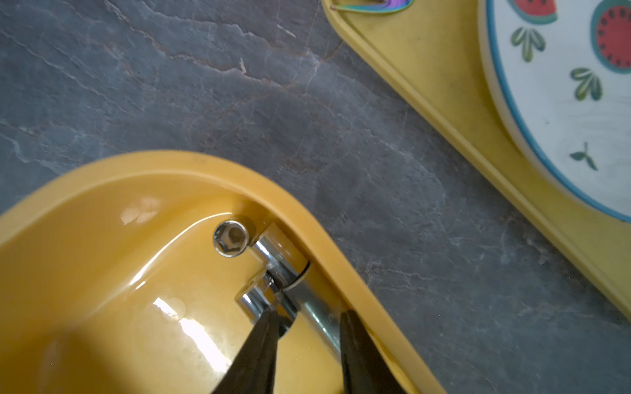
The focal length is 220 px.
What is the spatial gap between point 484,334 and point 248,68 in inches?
7.76

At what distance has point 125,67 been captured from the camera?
0.114m

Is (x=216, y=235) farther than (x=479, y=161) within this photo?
No

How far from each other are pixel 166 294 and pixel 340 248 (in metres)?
0.093

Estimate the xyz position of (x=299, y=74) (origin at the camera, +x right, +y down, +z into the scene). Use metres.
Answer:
(-0.005, -0.063, 0.122)

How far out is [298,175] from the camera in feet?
0.399

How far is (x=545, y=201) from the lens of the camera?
0.128 m

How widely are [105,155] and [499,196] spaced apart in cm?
22.0

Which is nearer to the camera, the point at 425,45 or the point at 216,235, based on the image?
the point at 216,235

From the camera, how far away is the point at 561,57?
0.123m

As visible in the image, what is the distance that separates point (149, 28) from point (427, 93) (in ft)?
0.501

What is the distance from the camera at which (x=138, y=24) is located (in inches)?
4.53

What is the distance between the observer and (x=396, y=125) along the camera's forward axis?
12.6cm

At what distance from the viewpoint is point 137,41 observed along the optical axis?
0.377ft

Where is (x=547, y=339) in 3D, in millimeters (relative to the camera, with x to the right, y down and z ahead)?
(146, 81, 134)

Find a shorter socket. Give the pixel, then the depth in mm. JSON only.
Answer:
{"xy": [269, 259], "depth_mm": 103}

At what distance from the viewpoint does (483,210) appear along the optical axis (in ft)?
0.429

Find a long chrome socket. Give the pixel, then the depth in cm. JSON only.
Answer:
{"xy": [317, 314], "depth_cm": 10.2}
